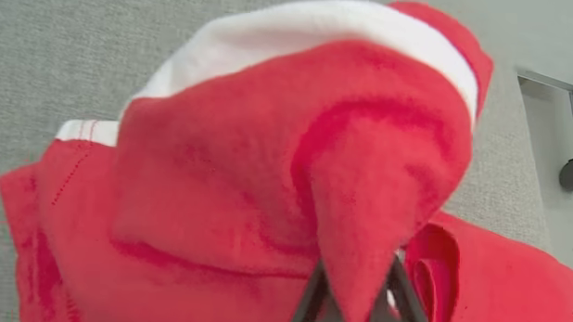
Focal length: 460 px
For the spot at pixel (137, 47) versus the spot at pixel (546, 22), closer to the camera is the spot at pixel (137, 47).
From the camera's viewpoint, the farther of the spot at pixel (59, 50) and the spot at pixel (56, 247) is the spot at pixel (59, 50).
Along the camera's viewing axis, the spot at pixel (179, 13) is 11 inches out.
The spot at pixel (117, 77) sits 10 inches from the camera.
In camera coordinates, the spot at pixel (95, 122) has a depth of 9 inches.
